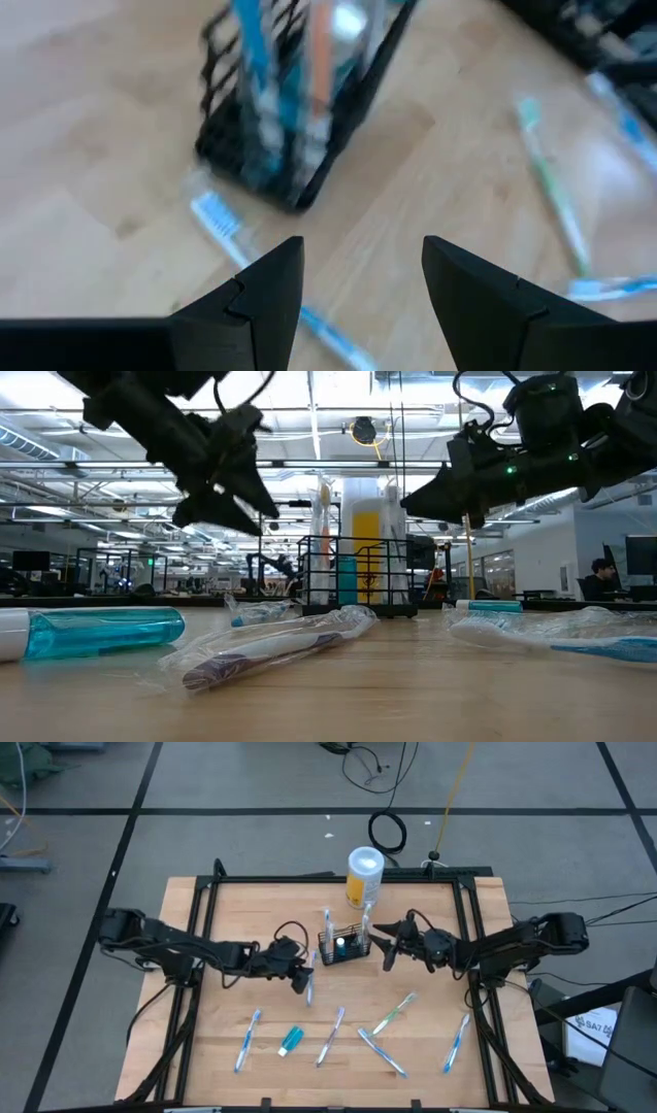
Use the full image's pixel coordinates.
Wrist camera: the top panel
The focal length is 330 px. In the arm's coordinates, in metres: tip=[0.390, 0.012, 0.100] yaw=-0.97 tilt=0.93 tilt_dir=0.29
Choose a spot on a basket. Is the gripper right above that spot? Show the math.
Basket: pixel (293, 155)
Where the gripper would land: (282, 303)
Gap right in the image ≈ -0.012 m (measured parallel to the ground, though from here the point appears right of the landing spot)
Gap up in the image ≈ 0.070 m
Image right, in the arm's axes = (cos(yaw), sin(yaw)) = (cos(-0.97), sin(-0.97)) = (0.565, -0.825)
Image up, in the arm's axes = (-sin(yaw), cos(yaw)) = (0.825, 0.565)
Move = gap right * image right + gap up * image up = -0.012 * (0.565, -0.825) + 0.070 * (0.825, 0.565) = (0.051, 0.049) m
Target = tip + move = (0.390, 0.012) + (0.051, 0.049) = (0.441, 0.061) m
Length of the move = sqrt(0.051^2 + 0.049^2) = 0.071 m
Lined up (within 0.02 m)? 0.071 >= 0.02, so no
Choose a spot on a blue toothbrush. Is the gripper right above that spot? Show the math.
Blue toothbrush: pixel (221, 221)
Where the gripper would land: (282, 303)
Gap right in the image ≈ -0.041 m
Gap up in the image ≈ 0.041 m
Image right, in the arm's axes = (cos(yaw), sin(yaw)) = (cos(-0.97), sin(-0.97)) = (0.565, -0.825)
Image up, in the arm's axes = (-sin(yaw), cos(yaw)) = (0.825, 0.565)
Move = gap right * image right + gap up * image up = -0.041 * (0.565, -0.825) + 0.041 * (0.825, 0.565) = (0.011, 0.057) m
Target = tip + move = (0.390, 0.012) + (0.011, 0.057) = (0.401, 0.069) m
Length of the move = sqrt(0.011^2 + 0.057^2) = 0.058 m
Lined up (within 0.02 m)? 0.058 >= 0.02, so no
